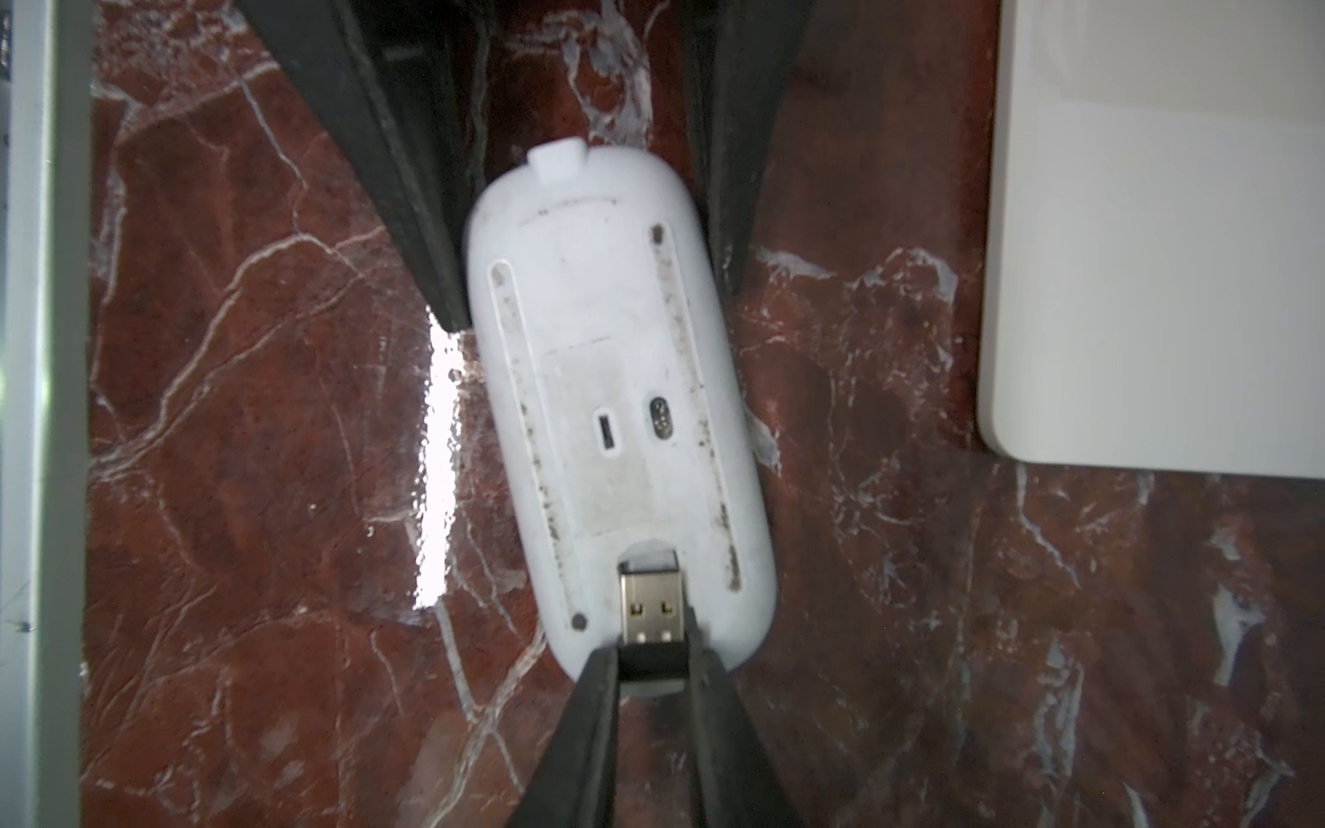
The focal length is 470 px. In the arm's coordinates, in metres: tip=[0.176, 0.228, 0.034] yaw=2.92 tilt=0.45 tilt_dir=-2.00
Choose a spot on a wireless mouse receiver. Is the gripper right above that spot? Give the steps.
Wireless mouse receiver: pixel (651, 610)
Where the gripper would land: (654, 672)
Error right in the image ≈ -0.001 m
Error up in the image ≈ 0.014 m
Image right, in the arm's axes = (cos(yaw), sin(yaw)) = (cos(2.92), sin(2.92)) = (-0.976, 0.220)
Image up, in the arm's axes = (-sin(yaw), cos(yaw)) = (-0.220, -0.976)
Move = error right * image right + error up * image up = -0.001 * (-0.976, 0.220) + 0.014 * (-0.220, -0.976) = (-0.002, -0.014) m
Goal = tip + move = (0.176, 0.228) + (-0.002, -0.014) = (0.174, 0.214) m
Distance to move = sqrt((-0.002)^2 + (-0.014)^2) = 0.014 m
Lined up (within 0.02 m)? 0.014 < 0.02, so yes
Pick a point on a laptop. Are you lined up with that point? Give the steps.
Laptop: pixel (1161, 286)
Where the gripper would land: (654, 672)
Error right in the image ≈ 0.130 m
Error up in the image ≈ 0.081 m
Image right, in the arm's axes = (cos(yaw), sin(yaw)) = (cos(2.92), sin(2.92)) = (-0.976, 0.220)
Image up, in the arm's axes = (-sin(yaw), cos(yaw)) = (-0.220, -0.976)
Move = error right * image right + error up * image up = 0.130 * (-0.976, 0.220) + 0.081 * (-0.220, -0.976) = (-0.145, -0.050) m
Goal = tip + move = (0.176, 0.228) + (-0.145, -0.050) = (0.031, 0.178) m
Distance to move = sqrt((-0.145)^2 + (-0.050)^2) = 0.153 m
Lined up (within 0.02 m)? 0.153 >= 0.02, so no
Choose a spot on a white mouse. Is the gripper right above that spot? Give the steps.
White mouse: pixel (610, 343)
Where the gripper would land: (654, 672)
Error right in the image ≈ -0.009 m
Error up in the image ≈ 0.064 m
Image right, in the arm's axes = (cos(yaw), sin(yaw)) = (cos(2.92), sin(2.92)) = (-0.976, 0.220)
Image up, in the arm's axes = (-sin(yaw), cos(yaw)) = (-0.220, -0.976)
Move = error right * image right + error up * image up = -0.009 * (-0.976, 0.220) + 0.064 * (-0.220, -0.976) = (-0.005, -0.064) m
Goal = tip + move = (0.176, 0.228) + (-0.005, -0.064) = (0.171, 0.164) m
Distance to move = sqrt((-0.005)^2 + (-0.064)^2) = 0.064 m
Lined up (within 0.02 m)? 0.064 >= 0.02, so no
